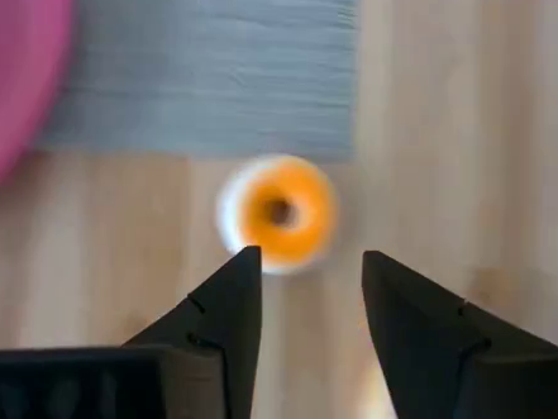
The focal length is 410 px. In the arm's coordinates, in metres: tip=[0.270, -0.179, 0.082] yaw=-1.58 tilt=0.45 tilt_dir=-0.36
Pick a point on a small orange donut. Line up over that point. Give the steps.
Small orange donut: pixel (277, 212)
Where the gripper would land: (276, 251)
Error right in the picture: about 0.001 m
Error up in the picture: about 0.017 m
Picture right, in the arm's axes = (cos(yaw), sin(yaw)) = (cos(-1.58), sin(-1.58)) = (-0.009, -1.000)
Picture up, in the arm's axes = (-sin(yaw), cos(yaw)) = (1.000, -0.009)
Move = error right * picture right + error up * picture up = 0.001 * (-0.009, -1.000) + 0.017 * (1.000, -0.009) = (0.017, -0.001) m
Goal = tip + move = (0.270, -0.179) + (0.017, -0.001) = (0.287, -0.180) m
Length of the move = sqrt(0.017^2 + (-0.001)^2) = 0.017 m
Lined up already (within 0.02 m)? 0.017 < 0.02, so yes
